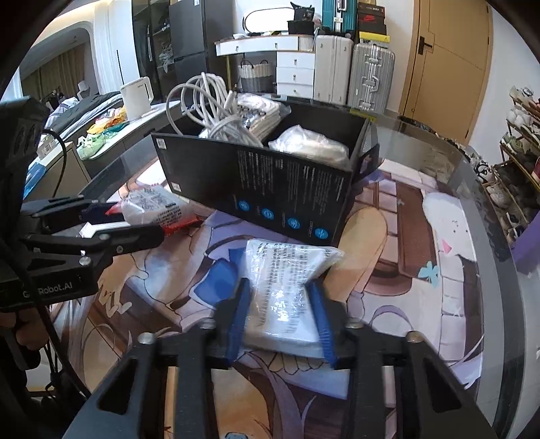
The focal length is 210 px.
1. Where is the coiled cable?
The coiled cable is in the black box, sticking out of its top.
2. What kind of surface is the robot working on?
a glass-topped table with a colourful pattern
3. Please estimate how far the box at 270,192 lies from the spot at pixel 440,134. Reply in plain English.
~255.1 cm
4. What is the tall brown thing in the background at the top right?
a door
